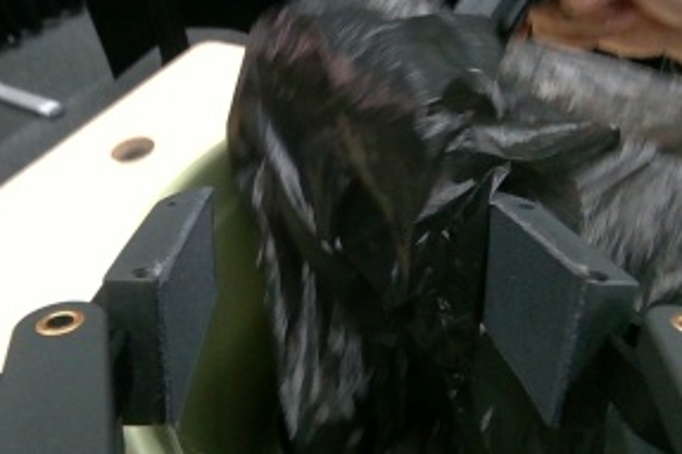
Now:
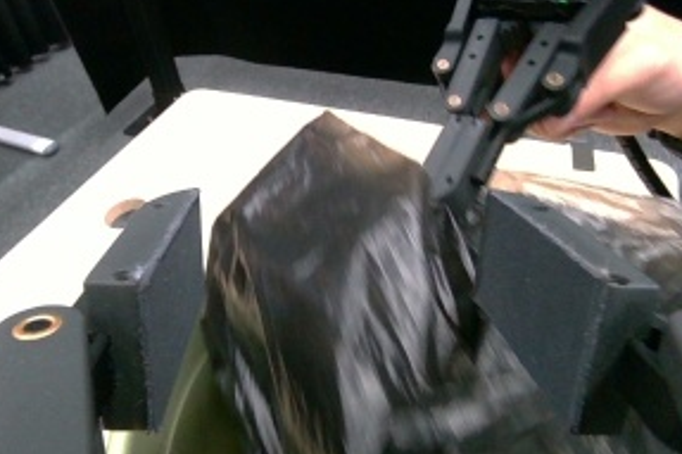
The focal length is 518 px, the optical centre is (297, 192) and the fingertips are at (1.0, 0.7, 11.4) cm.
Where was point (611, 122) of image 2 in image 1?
[630, 32]
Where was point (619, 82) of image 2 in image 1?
out of view
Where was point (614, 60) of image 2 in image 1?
out of view
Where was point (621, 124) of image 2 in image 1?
[638, 39]
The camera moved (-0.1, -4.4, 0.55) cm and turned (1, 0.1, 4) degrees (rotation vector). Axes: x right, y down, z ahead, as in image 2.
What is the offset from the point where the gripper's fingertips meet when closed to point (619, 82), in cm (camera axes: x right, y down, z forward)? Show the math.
Match in image 1: out of view, so can't triangulate
Depth by eye ≈ 22.2 cm
Right of the camera = (x − centre x) × depth ÷ focal length = (619 − 297) × 22.2 ÷ 518 = 13.8 cm
Down from the camera = (y − centre y) × depth ÷ focal length = (82 − 192) × 22.2 ÷ 518 = -4.7 cm
From the fingertips = (right, down, depth) − fingertips = (13.8, -4.7, 22.2) − (1.0, 0.7, 11.4) = (12.8, -5.4, 10.8) cm
Between the fingers? no
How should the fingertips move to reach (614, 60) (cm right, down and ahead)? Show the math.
Match in image 1: out of view, so can't triangulate
Depth by eye ≈ 22.1 cm
Right of the camera ≈ 13.7 cm
Down from the camera ≈ -5.7 cm
From the fingertips = (right, down, depth) − fingertips = (13.7, -5.7, 22.1) − (1.0, 0.7, 11.4) = (12.7, -6.4, 10.7) cm
Between the fingers? no
